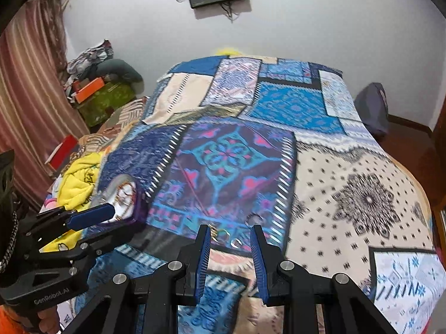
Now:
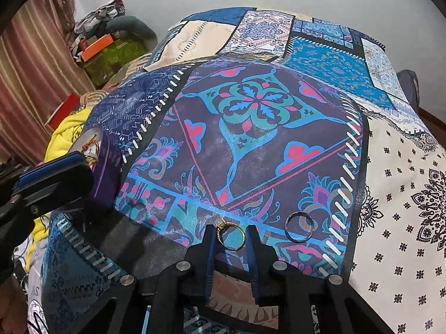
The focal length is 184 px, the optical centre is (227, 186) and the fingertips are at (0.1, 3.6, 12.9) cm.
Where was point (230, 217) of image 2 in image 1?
[216, 221]
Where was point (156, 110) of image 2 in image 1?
[164, 162]
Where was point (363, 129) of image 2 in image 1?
[294, 161]
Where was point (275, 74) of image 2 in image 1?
[239, 131]
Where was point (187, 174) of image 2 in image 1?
[190, 200]
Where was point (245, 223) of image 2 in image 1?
[225, 223]
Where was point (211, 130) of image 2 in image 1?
[201, 174]
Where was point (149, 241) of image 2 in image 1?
[171, 239]
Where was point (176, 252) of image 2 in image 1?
[188, 242]
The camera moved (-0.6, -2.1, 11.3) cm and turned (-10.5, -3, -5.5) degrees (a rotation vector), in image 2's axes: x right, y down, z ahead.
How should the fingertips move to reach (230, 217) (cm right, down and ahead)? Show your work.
In image 1: (216, 221)
Lens distortion: small
With the camera's turn undone = (216, 221) rotated by (10.5, 3, 5.5) degrees = (224, 186)
Shift in y = 186 - 217 = -31 px
Pixels from centre = 186 - 186 = 0 px
Depth = (focal length * move down - pixels from centre * move ahead) / shift = (184 * (-2.1) - 0 * 11.3) / (-31) = (-386.4 - 0) / (-31) = -386.4 / (-31) = 12.5 cm
Right of the camera = (x - centre x) * depth / focal length = (230 - 227) * 12.5 / 184 = 0.2 cm
Down from the camera = (y - centre y) * depth / focal length = (217 - 186) * 12.5 / 184 = 2.1 cm
Offset = (right, down, depth) - fingertips = (0.2, 2.1, 12.5) - (0.1, 3.6, 12.9) = (0.1, -1.5, -0.4) cm
Between the fingers? maybe
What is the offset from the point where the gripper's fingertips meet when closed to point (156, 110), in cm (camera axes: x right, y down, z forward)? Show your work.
In image 1: (164, 162)
Lens distortion: too large to triangulate
Depth: about 18.1 cm
Right of the camera: about -7.9 cm
Down from the camera: about -8.4 cm
Offset = (right, down, depth) - fingertips = (-7.9, -8.4, 18.1) - (0.1, 3.6, 12.9) = (-8.0, -12.0, 5.2) cm
Between the fingers? no
